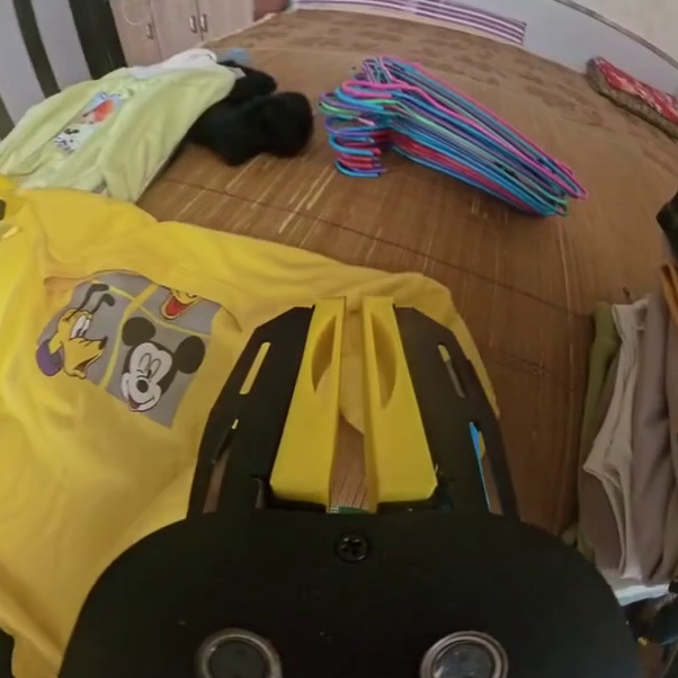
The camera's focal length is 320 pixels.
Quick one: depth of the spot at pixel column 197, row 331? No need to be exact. 288 mm.
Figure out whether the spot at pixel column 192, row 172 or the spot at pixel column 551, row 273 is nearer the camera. The nearer one is the spot at pixel column 551, row 273.
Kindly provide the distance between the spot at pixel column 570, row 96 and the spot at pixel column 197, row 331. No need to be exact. 1420 mm or so.
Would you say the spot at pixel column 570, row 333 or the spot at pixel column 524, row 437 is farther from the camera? My answer is the spot at pixel column 570, row 333.
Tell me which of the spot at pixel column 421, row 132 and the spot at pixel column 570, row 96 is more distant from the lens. It would be the spot at pixel column 570, row 96.
